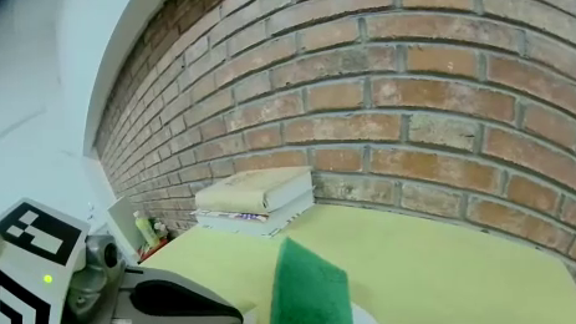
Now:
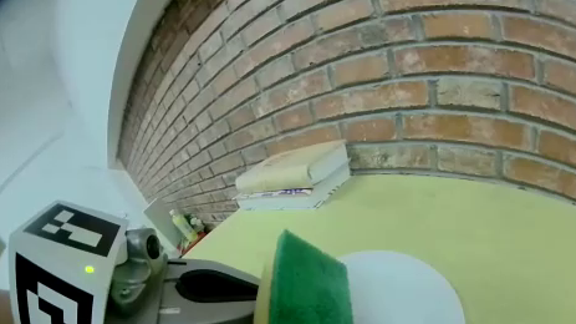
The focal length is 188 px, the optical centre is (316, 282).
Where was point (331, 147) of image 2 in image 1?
[295, 173]
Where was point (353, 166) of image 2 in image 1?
[317, 194]
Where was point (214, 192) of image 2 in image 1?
[180, 199]
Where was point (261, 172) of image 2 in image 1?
[221, 191]
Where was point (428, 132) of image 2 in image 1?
[395, 168]
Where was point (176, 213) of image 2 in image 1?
[140, 215]
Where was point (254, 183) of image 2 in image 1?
[212, 202]
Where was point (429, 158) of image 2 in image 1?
[393, 195]
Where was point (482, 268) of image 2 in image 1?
[428, 323]
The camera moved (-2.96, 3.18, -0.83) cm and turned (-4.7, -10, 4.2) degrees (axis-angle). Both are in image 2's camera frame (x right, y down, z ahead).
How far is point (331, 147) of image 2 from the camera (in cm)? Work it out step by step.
Same point in image 1: (295, 173)
Lens distortion: too large to triangulate
Depth ≈ 32.5 cm
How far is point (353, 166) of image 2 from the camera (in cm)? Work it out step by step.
Same point in image 1: (317, 194)
Lens distortion: too large to triangulate
Depth ≈ 38.3 cm
